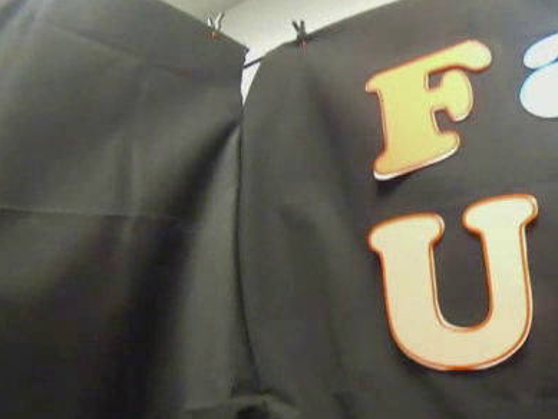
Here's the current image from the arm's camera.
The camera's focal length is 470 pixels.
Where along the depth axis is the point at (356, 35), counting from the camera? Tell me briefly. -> Maybe 44.4 in.
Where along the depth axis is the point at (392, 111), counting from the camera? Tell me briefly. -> Maybe 37.1 in.
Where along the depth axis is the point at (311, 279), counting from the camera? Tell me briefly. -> Maybe 37.8 in.
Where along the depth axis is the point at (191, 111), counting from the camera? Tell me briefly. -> Maybe 46.1 in.
